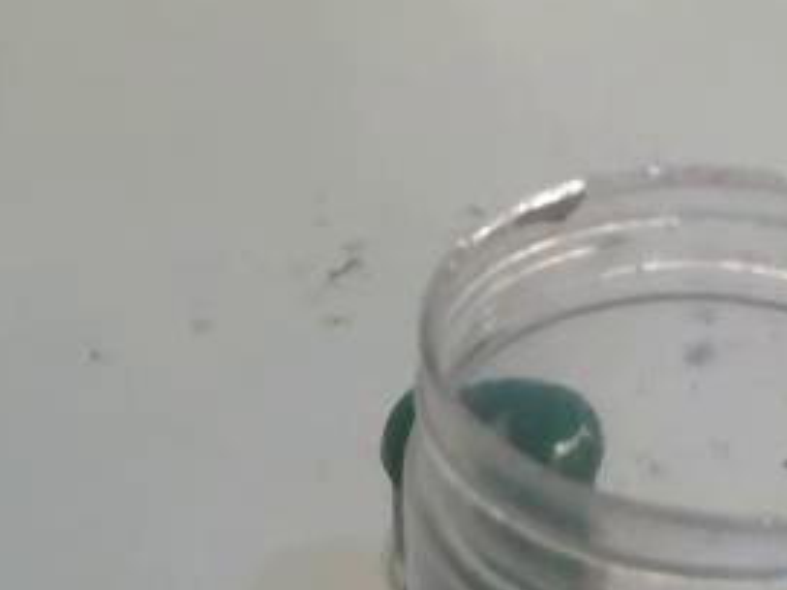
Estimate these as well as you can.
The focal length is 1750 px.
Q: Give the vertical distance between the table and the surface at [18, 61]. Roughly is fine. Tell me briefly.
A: The surface at [18, 61] is 0 centimetres above the table.
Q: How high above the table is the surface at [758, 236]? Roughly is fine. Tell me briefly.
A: Relative to the table, the height of the surface at [758, 236] is 17 centimetres.
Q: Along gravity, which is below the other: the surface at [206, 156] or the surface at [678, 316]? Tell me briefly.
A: The one that's lower is the surface at [206, 156].
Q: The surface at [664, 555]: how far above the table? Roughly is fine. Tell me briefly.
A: The surface at [664, 555] is 17 centimetres above the table.
